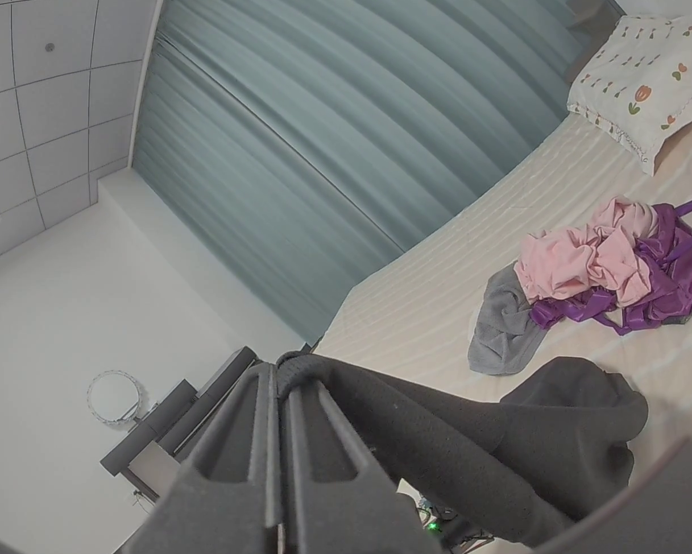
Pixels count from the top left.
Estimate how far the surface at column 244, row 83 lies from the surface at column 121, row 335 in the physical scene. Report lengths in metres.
roughly 2.53 m
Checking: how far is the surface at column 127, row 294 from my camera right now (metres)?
It's 2.48 m away.
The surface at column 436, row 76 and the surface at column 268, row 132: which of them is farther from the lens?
The surface at column 268, row 132, by depth.
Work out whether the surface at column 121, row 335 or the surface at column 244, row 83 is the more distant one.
The surface at column 121, row 335 is deeper.
